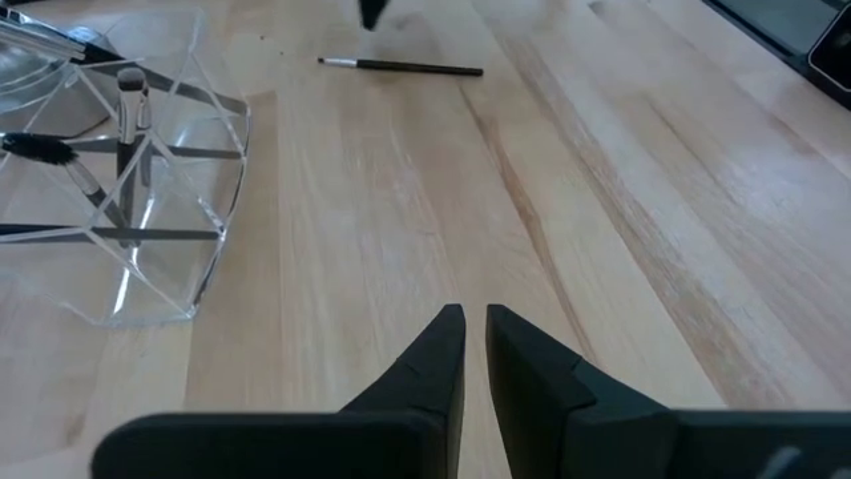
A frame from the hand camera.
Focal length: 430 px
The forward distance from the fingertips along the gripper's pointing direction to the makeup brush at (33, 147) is 0.032 m.
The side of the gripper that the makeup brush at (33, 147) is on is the left.
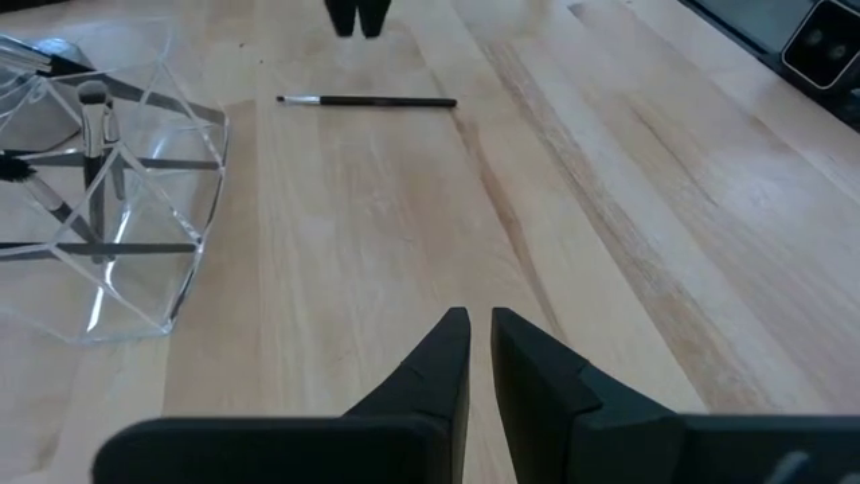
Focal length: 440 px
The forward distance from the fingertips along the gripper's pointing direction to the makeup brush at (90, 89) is 0.067 m.
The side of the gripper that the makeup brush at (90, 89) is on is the left.
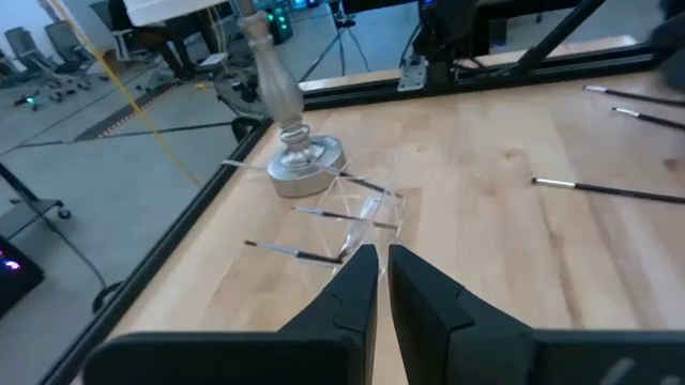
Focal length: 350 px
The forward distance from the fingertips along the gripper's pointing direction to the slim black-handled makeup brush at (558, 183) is 0.309 m.
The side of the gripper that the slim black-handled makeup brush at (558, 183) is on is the right.
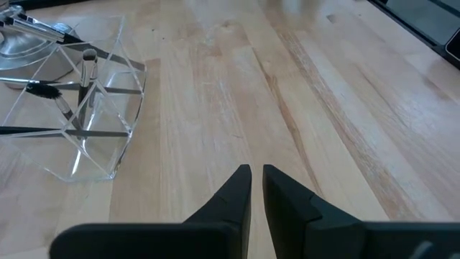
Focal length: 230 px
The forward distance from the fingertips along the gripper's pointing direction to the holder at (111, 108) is 0.190 m.
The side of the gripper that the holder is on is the left.
